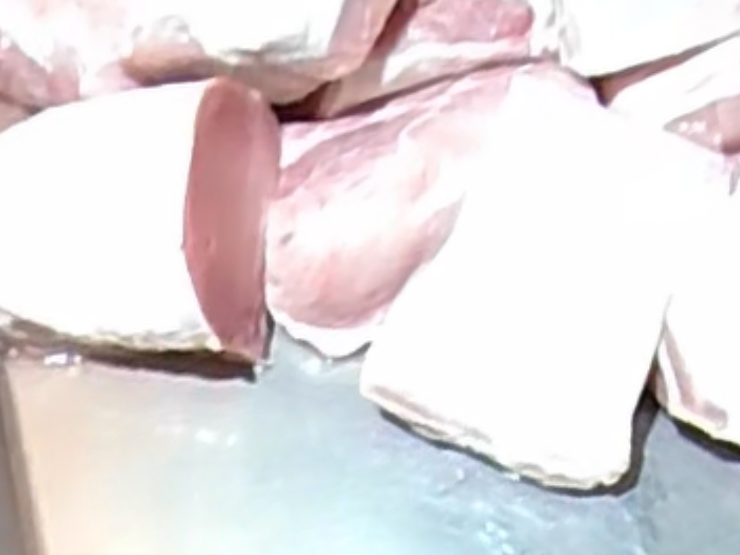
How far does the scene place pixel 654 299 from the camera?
1.840 feet

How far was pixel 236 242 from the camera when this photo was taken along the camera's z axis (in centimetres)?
58.9

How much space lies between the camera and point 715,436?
0.549m

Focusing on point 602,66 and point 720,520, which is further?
point 602,66

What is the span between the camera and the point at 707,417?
1.796ft

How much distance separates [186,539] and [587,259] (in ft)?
0.714

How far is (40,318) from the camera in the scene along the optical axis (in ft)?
1.961

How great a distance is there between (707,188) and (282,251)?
20.0cm

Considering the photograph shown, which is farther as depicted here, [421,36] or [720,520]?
[421,36]

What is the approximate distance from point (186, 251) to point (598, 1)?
236 mm

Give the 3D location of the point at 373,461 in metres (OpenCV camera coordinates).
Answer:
(0.002, 0.084, 0.587)

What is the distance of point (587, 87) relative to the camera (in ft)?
2.014

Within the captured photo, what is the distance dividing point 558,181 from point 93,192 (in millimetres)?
214

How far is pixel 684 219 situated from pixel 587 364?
0.268 feet

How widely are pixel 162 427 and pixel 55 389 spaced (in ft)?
0.178

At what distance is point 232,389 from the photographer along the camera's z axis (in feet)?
2.041

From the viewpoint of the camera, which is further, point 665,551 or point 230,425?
point 230,425

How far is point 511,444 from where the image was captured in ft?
1.803

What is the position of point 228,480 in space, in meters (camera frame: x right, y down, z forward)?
(-0.065, 0.093, 0.596)

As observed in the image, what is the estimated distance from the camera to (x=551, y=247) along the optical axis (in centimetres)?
57.8

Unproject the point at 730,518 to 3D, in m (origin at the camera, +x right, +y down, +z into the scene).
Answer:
(0.160, 0.107, 0.561)
